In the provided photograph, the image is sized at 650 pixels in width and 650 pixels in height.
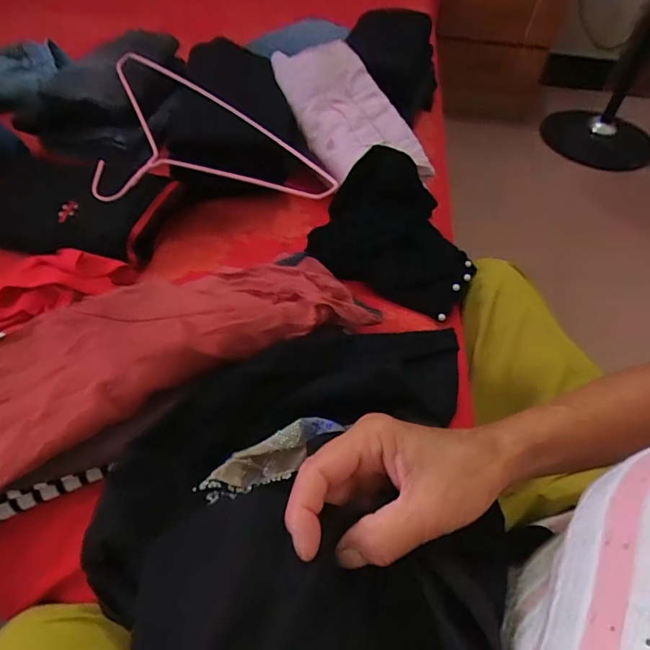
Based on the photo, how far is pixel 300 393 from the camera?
0.435m

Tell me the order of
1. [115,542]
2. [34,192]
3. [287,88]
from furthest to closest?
[287,88] > [34,192] > [115,542]

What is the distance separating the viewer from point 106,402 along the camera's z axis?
389 millimetres

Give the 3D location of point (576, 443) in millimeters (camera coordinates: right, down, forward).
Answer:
(155, 73, 285)

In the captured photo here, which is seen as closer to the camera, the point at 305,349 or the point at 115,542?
the point at 115,542

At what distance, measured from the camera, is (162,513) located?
339 millimetres

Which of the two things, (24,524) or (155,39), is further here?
(155,39)

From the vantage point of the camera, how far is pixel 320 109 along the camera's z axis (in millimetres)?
685

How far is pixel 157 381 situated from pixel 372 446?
0.758ft

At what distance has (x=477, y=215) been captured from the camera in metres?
1.510

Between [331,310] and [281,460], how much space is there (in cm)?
15.3

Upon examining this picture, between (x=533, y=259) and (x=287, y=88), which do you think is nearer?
(x=287, y=88)

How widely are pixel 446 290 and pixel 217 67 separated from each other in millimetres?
542

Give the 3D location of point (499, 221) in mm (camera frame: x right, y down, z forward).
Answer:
(584, -347, 1545)

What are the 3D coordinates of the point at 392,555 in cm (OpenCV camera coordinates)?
(3.4, 11.7, 23.4)

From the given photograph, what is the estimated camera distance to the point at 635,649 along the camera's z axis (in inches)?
6.34

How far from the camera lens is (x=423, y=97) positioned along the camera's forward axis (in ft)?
3.661

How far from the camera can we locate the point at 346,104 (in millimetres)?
702

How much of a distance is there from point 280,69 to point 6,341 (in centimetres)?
56.8

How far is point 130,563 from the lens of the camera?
315 mm

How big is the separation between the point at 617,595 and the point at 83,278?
0.527 m

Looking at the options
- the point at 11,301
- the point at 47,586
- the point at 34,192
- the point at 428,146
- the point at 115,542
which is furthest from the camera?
the point at 428,146

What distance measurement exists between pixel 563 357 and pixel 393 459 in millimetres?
331
